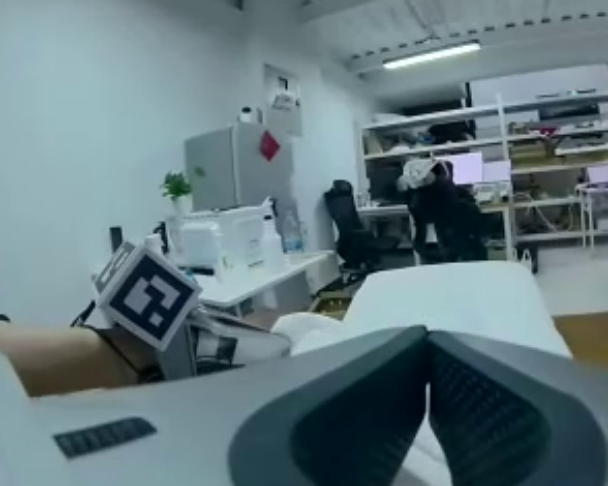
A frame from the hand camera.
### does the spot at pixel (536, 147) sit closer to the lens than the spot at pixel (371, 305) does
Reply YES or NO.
NO

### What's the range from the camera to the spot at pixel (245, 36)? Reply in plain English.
2.41 m from the camera.

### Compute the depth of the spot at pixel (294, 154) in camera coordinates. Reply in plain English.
2.76 m or so.

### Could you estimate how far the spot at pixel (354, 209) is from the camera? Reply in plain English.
It's roughly 3.31 m from the lens.

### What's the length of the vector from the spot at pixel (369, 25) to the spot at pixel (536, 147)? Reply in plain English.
Roughly 2.46 m.

